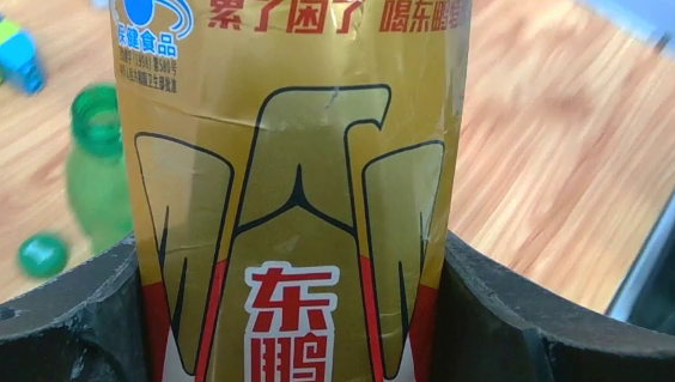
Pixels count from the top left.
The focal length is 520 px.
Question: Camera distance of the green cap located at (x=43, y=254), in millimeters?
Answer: ~328 millimeters

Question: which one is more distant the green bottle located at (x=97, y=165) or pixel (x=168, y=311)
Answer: The green bottle located at (x=97, y=165)

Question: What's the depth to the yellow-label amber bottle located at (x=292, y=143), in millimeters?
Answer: ~72 millimeters

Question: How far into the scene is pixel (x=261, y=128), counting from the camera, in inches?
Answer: ~2.8 inches

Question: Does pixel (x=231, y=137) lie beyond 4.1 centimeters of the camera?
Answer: Yes

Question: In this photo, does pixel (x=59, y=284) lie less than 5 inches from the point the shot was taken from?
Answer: Yes

